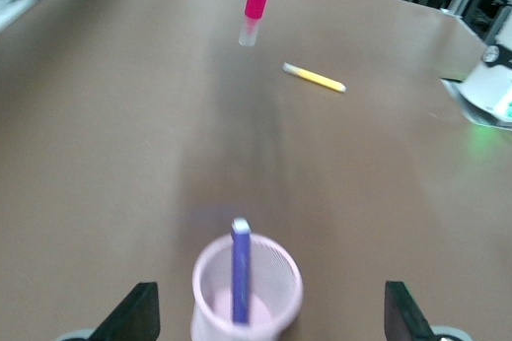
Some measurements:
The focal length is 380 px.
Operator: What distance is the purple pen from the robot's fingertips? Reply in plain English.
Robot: Approximately 18.1 cm.
